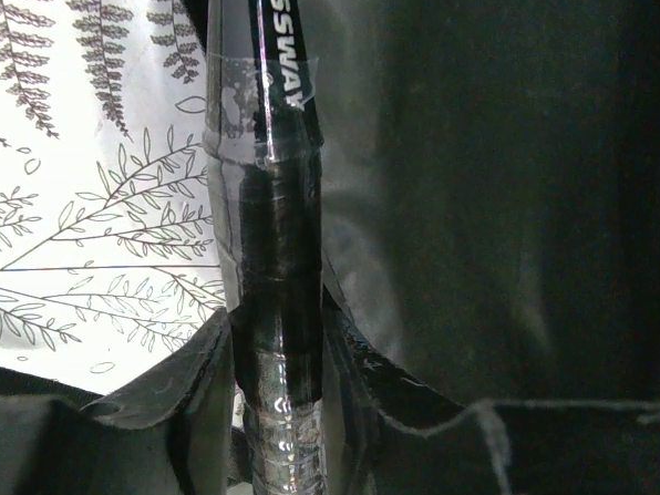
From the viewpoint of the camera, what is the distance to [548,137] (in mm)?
175

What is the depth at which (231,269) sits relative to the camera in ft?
0.364

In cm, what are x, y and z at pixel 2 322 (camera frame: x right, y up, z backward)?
(-9.8, -2.3, -13.4)

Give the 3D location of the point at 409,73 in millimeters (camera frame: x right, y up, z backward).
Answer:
(24, 53, -149)

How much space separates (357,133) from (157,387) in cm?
9.9

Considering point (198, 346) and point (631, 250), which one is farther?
point (631, 250)

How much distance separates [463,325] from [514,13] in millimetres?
112

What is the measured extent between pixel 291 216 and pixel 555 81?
0.117 m

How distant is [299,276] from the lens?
110 mm

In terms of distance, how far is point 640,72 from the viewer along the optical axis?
0.177m

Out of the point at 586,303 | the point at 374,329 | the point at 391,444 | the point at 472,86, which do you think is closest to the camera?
the point at 391,444

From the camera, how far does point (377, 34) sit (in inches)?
5.54

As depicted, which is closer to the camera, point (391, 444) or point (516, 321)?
point (391, 444)

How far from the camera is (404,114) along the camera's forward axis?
153mm

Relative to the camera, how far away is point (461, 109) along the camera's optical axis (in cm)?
15.9

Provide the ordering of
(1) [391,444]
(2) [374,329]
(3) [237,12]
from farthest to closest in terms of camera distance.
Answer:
(2) [374,329], (3) [237,12], (1) [391,444]

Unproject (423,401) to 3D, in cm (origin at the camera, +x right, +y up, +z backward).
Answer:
(1.5, -2.5, -7.7)

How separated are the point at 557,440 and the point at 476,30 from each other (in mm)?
145

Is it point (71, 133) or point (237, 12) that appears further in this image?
point (71, 133)

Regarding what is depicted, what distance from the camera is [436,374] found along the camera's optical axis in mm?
198

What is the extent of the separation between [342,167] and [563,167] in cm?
8.5

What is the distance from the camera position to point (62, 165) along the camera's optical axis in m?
0.124

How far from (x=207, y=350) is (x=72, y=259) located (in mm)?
62
